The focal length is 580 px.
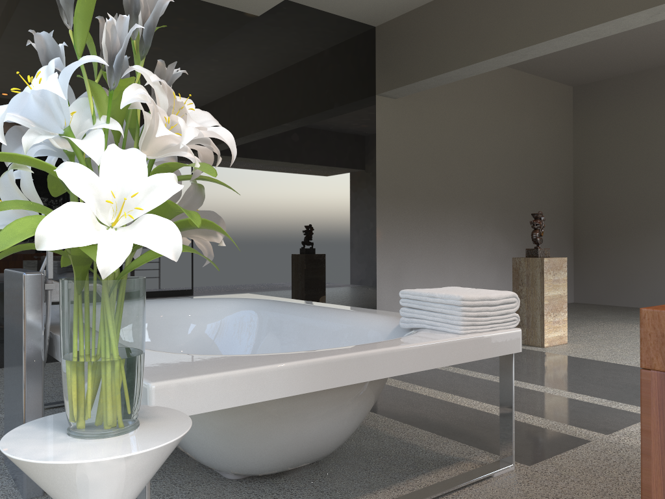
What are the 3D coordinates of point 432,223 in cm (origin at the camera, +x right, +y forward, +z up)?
(109, 628, 22)

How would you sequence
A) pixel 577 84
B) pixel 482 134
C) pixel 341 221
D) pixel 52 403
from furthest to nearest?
pixel 577 84
pixel 482 134
pixel 341 221
pixel 52 403

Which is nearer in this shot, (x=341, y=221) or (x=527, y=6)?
(x=527, y=6)

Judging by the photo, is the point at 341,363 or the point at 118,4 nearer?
the point at 341,363

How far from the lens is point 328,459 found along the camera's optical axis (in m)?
2.15

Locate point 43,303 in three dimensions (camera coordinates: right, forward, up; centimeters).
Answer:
(-93, 185, -19)

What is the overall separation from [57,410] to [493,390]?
2249mm

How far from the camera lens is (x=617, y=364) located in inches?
151

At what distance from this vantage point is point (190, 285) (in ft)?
15.0

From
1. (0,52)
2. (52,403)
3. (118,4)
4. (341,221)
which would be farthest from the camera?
(341,221)

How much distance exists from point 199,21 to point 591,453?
412cm

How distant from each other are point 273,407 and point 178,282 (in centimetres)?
302

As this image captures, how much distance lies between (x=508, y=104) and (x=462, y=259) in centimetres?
209

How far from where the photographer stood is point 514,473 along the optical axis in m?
2.00

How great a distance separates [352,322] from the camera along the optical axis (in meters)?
2.49

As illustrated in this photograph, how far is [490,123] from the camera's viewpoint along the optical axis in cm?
691

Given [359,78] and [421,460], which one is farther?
[359,78]

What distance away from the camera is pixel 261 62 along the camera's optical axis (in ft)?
16.4

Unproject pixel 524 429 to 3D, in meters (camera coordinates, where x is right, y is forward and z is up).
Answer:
(0.83, 2.48, -0.80)

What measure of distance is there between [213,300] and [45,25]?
2.36 meters

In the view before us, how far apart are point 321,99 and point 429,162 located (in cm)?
153

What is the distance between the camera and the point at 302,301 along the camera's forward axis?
3049mm

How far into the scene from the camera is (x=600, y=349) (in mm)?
4374
